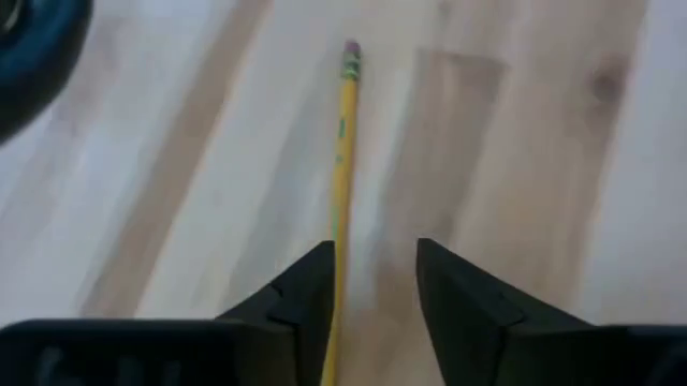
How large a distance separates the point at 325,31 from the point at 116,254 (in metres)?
0.16

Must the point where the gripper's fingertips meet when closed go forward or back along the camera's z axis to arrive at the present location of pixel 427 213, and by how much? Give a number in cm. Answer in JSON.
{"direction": "forward", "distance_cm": 3.2}

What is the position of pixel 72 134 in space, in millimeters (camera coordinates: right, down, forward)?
(-172, -39, 216)

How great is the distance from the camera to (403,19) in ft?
0.54

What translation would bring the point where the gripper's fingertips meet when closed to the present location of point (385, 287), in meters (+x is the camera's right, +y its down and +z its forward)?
(0.006, 0.018, 0.031)

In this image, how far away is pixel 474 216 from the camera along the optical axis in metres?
0.14

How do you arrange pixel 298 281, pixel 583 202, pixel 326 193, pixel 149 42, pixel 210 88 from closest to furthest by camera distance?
pixel 298 281, pixel 583 202, pixel 326 193, pixel 210 88, pixel 149 42

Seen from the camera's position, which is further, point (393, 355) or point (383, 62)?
point (383, 62)

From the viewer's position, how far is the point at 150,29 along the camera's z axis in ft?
0.71

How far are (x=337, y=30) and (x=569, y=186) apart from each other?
12.7cm

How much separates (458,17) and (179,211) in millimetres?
165

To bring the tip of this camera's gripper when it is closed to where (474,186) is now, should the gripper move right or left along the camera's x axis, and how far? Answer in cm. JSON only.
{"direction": "right", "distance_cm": 4.1}

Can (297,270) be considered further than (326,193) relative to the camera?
No

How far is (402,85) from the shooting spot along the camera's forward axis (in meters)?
0.16

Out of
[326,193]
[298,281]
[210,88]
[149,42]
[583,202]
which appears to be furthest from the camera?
[149,42]

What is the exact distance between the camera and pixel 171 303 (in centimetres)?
16.8

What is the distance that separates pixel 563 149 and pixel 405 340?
0.312 feet

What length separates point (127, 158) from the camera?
19.8cm

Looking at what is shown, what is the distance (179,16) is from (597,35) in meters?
0.22

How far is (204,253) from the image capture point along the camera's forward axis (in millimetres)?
169

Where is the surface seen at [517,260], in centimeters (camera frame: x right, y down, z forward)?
(6.4, 2.4, 12.8)

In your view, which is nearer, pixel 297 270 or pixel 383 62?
pixel 297 270

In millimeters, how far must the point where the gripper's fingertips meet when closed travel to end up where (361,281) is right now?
38

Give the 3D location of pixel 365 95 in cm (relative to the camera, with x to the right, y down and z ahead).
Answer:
(0.9, -4.7, 16.2)

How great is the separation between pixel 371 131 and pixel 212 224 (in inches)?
3.55

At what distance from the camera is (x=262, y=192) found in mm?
167

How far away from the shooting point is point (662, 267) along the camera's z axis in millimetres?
115
